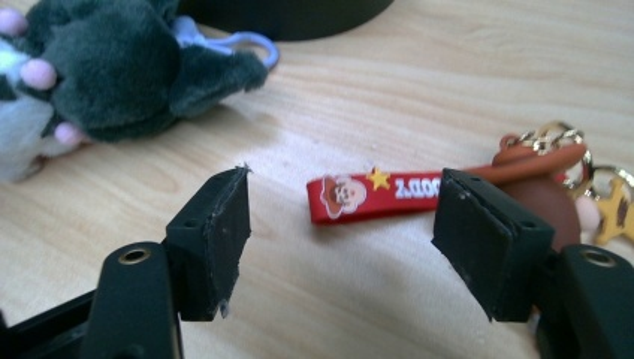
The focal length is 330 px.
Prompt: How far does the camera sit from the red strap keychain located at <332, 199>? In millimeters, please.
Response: 124 mm

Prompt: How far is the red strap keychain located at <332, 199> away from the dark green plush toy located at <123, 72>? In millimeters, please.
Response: 94 mm

